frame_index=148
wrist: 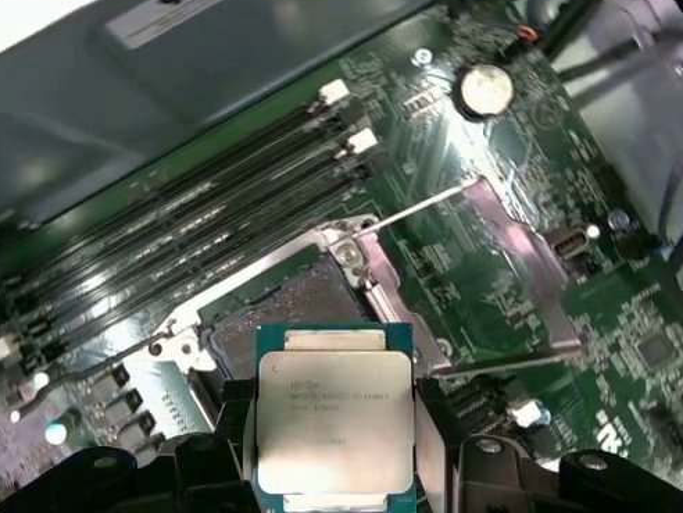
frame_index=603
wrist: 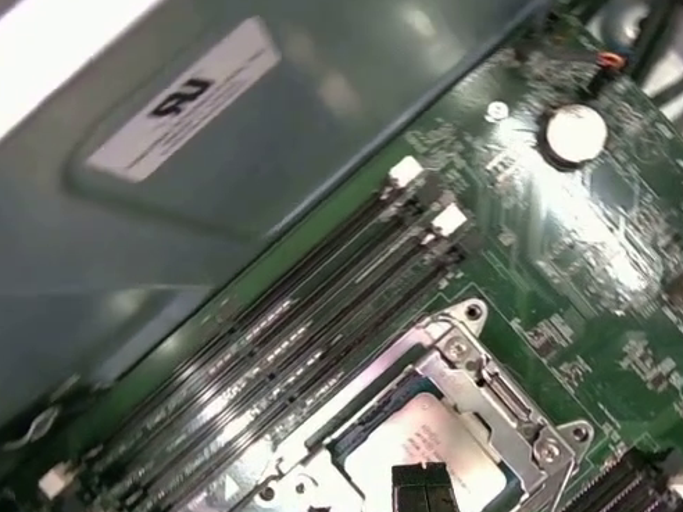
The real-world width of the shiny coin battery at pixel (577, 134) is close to 2 centimeters.
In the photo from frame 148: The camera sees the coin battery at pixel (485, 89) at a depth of 21 centimeters.
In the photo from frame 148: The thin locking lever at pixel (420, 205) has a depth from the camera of 21 centimeters.
